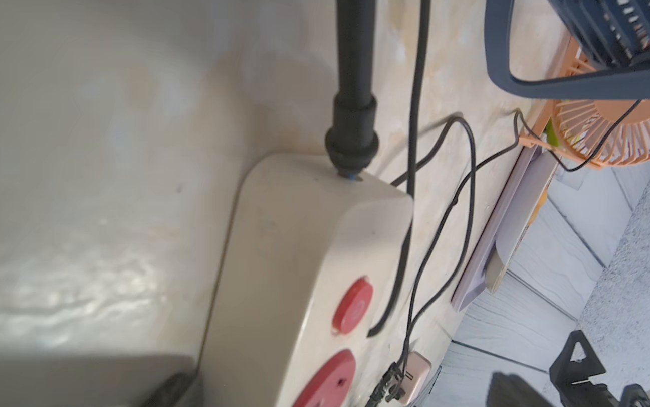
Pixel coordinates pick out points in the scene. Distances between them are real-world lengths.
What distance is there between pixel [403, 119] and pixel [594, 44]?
9.6 cm

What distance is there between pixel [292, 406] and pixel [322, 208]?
5.0 cm

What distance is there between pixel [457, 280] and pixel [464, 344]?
45.8 cm

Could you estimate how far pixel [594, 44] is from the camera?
14.5 cm

